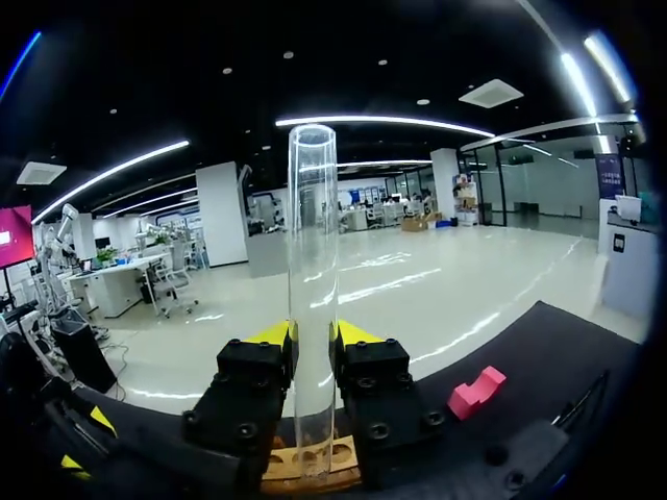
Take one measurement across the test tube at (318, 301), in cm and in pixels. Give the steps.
True span ≈ 2.0 cm
Opposite edges: (289, 301), (337, 301)
Span in pixels = 337 - 289 = 48 px
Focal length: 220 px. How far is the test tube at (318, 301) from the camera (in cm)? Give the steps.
Distance = focal length · true span / span in pixels = 220 · 2.0 / 48 = 9.2 cm
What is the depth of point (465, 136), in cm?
463.5
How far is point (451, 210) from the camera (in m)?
5.745
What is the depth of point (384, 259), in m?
3.713
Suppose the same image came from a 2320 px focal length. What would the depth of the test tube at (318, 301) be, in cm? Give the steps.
Distance = focal length · true span / span in pixels = 2320 · 2.0 / 48 = 96.7 cm
